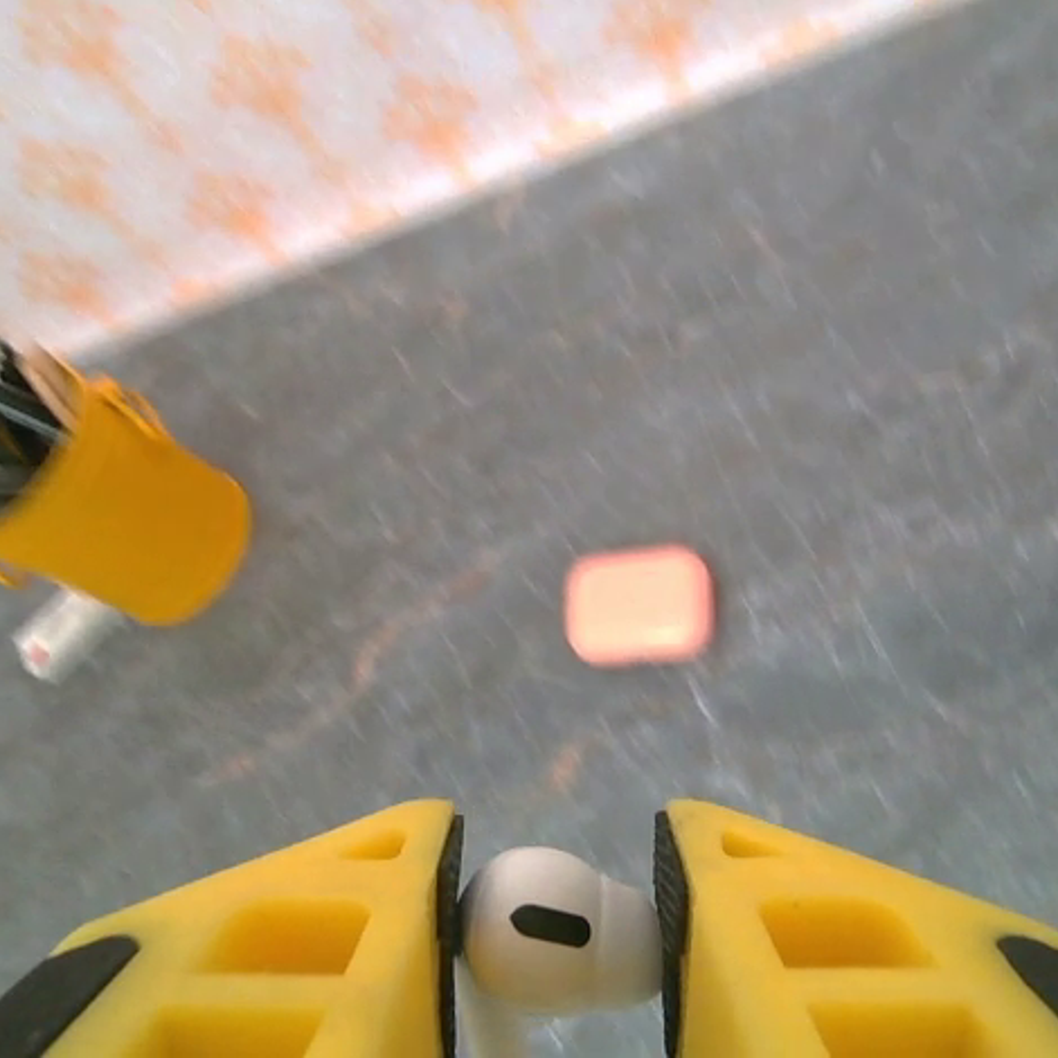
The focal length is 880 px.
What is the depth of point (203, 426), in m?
0.53
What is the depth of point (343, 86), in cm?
49.9
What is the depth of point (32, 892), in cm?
42.4
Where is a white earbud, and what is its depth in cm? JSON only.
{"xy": [554, 930], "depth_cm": 8.3}
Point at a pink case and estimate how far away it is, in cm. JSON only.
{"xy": [635, 604], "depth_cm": 34.9}
